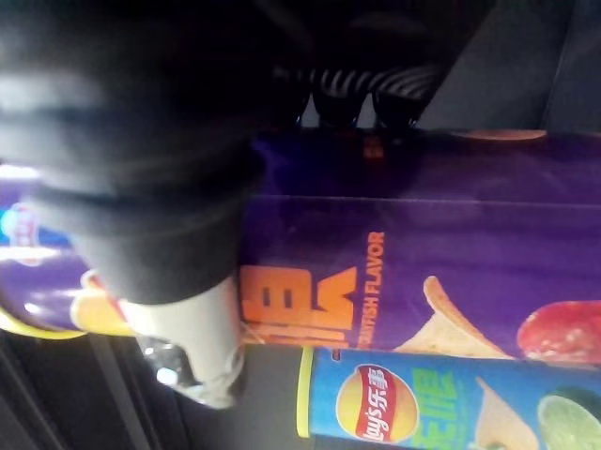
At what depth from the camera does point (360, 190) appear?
0.070 m

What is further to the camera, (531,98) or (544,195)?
(531,98)

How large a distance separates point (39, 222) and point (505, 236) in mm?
119

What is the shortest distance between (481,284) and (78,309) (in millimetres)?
113

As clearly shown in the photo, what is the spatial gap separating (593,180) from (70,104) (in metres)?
0.109

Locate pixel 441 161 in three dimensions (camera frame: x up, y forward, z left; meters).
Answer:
(0.020, 0.075, -0.039)

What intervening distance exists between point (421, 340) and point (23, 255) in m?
0.115

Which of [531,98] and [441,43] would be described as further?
[531,98]

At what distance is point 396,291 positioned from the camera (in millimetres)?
74

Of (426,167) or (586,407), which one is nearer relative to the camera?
(426,167)

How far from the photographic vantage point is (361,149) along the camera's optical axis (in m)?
0.078

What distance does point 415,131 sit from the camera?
3.30 inches

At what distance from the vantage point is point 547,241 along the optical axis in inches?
2.65

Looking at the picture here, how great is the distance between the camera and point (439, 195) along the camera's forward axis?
70mm

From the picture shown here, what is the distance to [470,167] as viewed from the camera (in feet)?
0.240

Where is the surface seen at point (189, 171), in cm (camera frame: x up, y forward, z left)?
(1.1, 4.8, 1.8)

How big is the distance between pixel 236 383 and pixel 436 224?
70mm

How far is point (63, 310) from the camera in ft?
0.281

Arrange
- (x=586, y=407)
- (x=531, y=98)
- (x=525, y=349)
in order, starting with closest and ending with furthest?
1. (x=525, y=349)
2. (x=586, y=407)
3. (x=531, y=98)

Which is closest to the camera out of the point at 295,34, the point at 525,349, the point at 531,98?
the point at 295,34

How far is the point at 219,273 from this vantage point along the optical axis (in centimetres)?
6.3

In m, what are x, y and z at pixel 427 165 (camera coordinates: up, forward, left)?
(0.018, 0.074, -0.035)

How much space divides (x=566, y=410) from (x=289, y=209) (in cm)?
20.6
